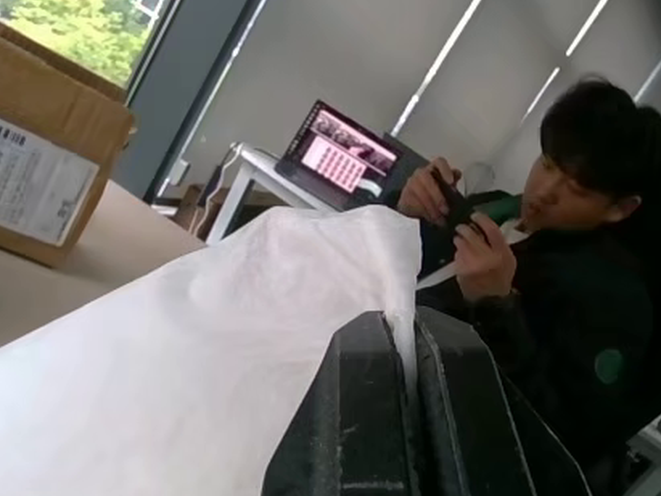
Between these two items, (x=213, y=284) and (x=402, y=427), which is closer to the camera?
(x=402, y=427)

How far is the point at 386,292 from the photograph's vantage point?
99 millimetres

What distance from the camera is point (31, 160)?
0.436 meters

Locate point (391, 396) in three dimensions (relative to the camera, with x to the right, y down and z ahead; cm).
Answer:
(0.7, 1.6, 6.9)

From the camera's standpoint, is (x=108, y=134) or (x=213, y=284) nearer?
(x=213, y=284)

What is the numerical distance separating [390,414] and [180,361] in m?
0.052

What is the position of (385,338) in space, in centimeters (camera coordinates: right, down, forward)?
(0.7, 1.2, 8.1)

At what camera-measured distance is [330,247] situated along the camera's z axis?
119mm

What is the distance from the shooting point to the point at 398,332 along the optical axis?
8.7cm

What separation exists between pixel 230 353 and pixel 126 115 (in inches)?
14.49

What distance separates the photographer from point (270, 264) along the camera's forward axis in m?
0.120

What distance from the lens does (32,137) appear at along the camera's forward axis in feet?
1.409

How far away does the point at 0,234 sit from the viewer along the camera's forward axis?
17.85 inches

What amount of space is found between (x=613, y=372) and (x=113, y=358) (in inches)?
38.89

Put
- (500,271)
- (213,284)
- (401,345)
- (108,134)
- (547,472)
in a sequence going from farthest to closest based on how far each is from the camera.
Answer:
(500,271) → (108,134) → (213,284) → (401,345) → (547,472)

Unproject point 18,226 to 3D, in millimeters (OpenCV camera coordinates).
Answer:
(-223, -15, 453)

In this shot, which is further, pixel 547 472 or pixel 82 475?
pixel 82 475

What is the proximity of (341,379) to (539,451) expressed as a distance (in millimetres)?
23

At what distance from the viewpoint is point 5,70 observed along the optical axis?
0.409 m

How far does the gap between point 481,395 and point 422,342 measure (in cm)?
1.6

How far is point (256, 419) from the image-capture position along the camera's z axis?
0.314 ft

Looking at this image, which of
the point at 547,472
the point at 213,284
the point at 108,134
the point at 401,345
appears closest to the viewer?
the point at 547,472
